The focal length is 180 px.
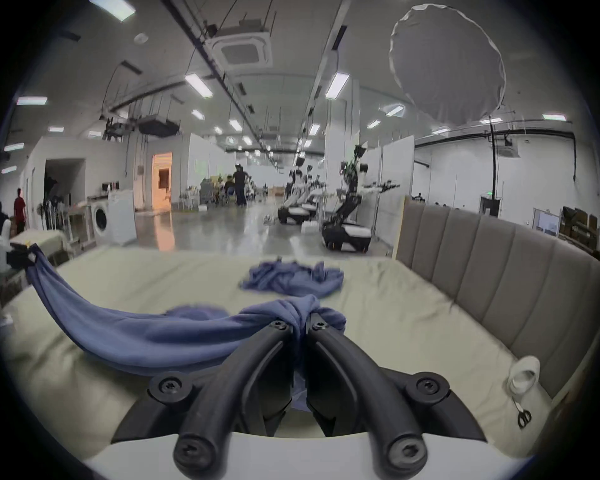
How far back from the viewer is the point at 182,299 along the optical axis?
462mm

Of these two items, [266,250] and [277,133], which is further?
[277,133]

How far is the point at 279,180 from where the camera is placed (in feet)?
23.976

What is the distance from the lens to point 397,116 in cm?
632.9

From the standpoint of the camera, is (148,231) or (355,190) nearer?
(355,190)

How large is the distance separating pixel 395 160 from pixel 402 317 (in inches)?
109.92

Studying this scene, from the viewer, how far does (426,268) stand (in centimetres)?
68.0

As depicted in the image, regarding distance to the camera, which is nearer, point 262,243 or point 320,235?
point 262,243

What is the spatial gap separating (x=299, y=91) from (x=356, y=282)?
26.128ft

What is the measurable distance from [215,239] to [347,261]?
2467mm

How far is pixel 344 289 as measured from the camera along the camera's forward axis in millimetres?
622

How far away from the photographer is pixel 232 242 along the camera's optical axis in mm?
2650

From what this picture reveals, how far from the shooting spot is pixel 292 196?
400.1 centimetres

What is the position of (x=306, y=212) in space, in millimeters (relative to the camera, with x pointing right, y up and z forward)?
(150, 627, 4021)

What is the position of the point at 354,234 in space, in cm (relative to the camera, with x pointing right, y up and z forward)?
(73.6, 7.3, 236.3)

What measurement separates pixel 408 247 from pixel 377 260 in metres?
0.181

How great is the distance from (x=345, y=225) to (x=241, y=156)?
660.8 cm

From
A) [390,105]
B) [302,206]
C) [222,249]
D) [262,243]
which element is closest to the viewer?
[222,249]

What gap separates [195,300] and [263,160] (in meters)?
7.846

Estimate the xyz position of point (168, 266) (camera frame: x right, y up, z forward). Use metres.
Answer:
(-0.584, -0.117, 0.652)

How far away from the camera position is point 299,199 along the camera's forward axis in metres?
4.215

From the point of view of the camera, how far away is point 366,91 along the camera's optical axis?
5.097 meters

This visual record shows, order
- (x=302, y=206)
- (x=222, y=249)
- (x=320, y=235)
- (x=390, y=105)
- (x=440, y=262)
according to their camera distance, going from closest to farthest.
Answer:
1. (x=440, y=262)
2. (x=222, y=249)
3. (x=320, y=235)
4. (x=302, y=206)
5. (x=390, y=105)
